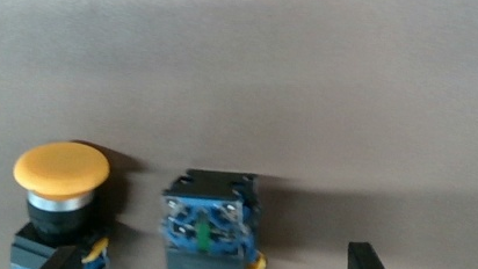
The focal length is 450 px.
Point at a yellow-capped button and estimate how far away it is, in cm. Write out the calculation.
Position in the image: (63, 169)
Edge pixels: (14, 175), (107, 167)
Size in the image = √((107 − 14)² + (175 − 167)²) = 93 px
Actual size ≈ 3.8 cm
Distance from the camera = focal length × actual size ÷ size in the image = 450 × 3.8 ÷ 93 = 18.4 cm
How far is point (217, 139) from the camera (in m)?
0.20
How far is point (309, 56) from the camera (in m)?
0.18
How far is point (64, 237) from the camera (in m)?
0.20
